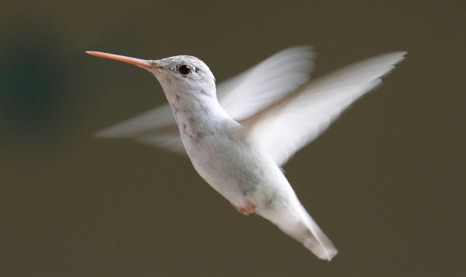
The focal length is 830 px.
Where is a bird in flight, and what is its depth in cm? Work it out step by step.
Position in the image: (252, 125)
Edge pixels: (98, 132), (380, 83)
Size in the image = sqrt((380 - 98)^2 + (132 - 83)^2) = 286 px
Real size ≈ 9.0 cm
Depth = focal length * real size / size in the image = 830 * 9.0 / 286 = 26.1 cm
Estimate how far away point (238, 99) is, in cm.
30.7
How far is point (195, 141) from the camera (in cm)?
25.1
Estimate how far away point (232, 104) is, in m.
0.308
